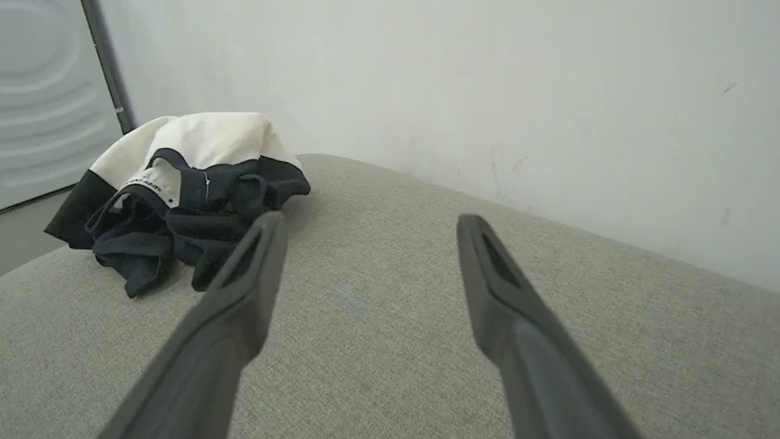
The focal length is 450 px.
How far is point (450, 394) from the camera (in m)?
0.250
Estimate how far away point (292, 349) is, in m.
0.290
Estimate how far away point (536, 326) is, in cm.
7.7
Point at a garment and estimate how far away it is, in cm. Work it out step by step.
Position in the image: (197, 154)
Opposite edges: (105, 265), (264, 118)
Size in pixels = sqrt((264 - 105)^2 + (265 - 118)^2) = 217 px
Actual size: about 19.6 cm
Depth = focal length * actual size / size in pixels = 450 * 19.6 / 217 = 40.6 cm
